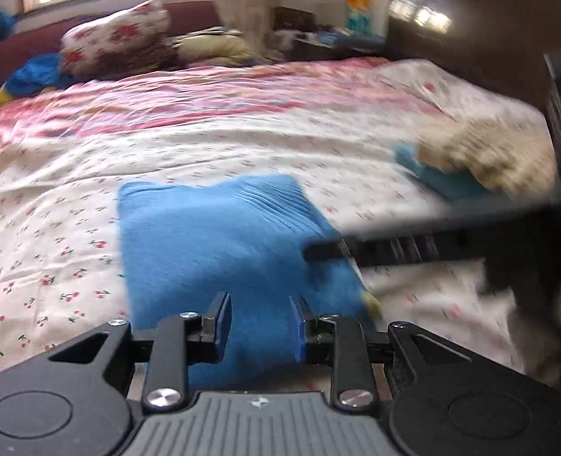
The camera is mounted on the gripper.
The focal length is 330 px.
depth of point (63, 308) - 23.5 cm
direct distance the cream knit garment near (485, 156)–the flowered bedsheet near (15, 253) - 56.4 cm
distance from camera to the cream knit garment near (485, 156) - 32.9 cm
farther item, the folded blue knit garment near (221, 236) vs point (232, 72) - point (232, 72)
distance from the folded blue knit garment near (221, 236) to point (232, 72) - 93.6 cm
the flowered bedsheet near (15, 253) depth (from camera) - 28.6 cm
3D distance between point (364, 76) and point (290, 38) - 99.5 cm
